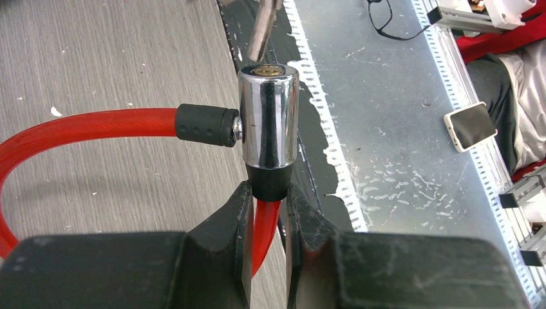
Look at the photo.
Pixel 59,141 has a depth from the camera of 13 cm.
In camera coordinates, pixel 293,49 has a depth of 41 cm.
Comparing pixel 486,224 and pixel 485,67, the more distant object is pixel 485,67.
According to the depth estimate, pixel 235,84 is 35 cm from the camera.
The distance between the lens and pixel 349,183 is 39 cm.
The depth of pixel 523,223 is 59 cm.
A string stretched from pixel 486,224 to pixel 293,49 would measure 48 cm.
